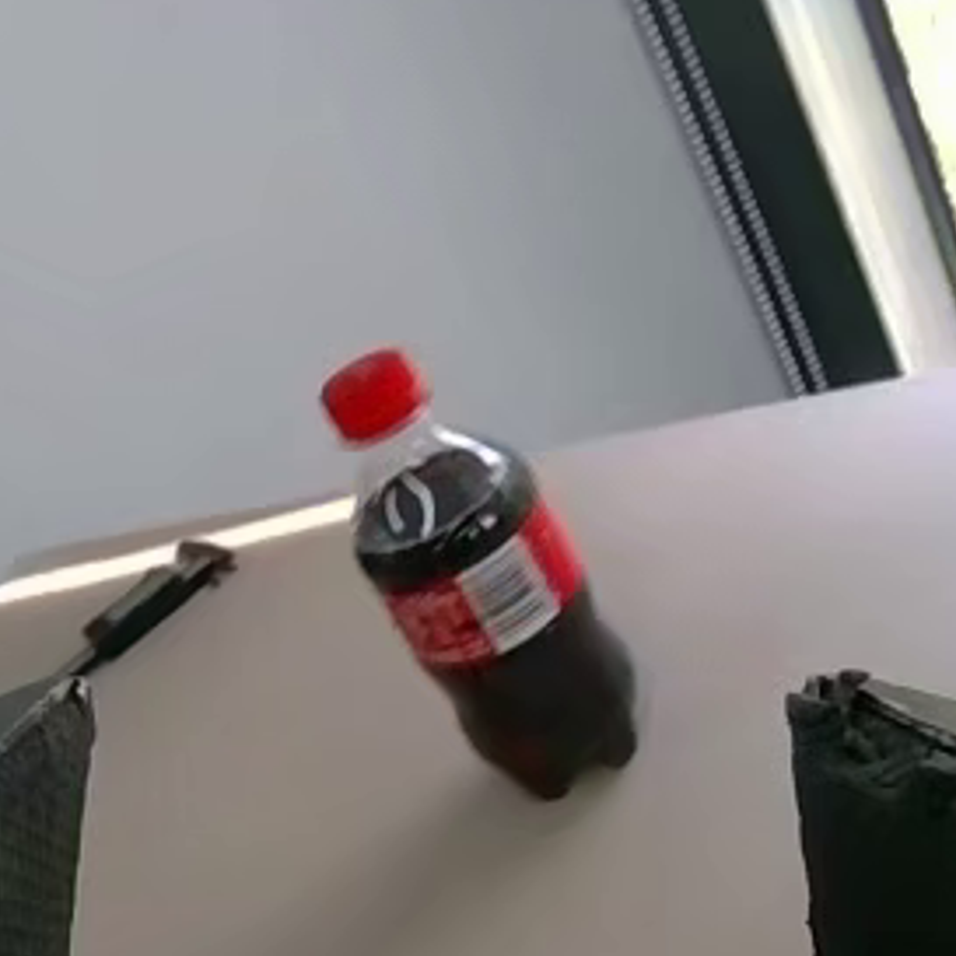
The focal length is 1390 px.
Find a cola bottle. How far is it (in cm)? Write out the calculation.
Pixel: (467, 551)
Edge pixels: (357, 359), (587, 768)
Span in pixels = sqrt((587 - 357)^2 + (768 - 359)^2) = 469 px
Real span ≈ 14.5 cm
Depth = focal length * real span / span in pixels = 1390 * 14.5 / 469 = 43.0 cm
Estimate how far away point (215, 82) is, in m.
0.834
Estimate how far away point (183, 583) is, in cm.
72.0
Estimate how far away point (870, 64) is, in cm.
81.0
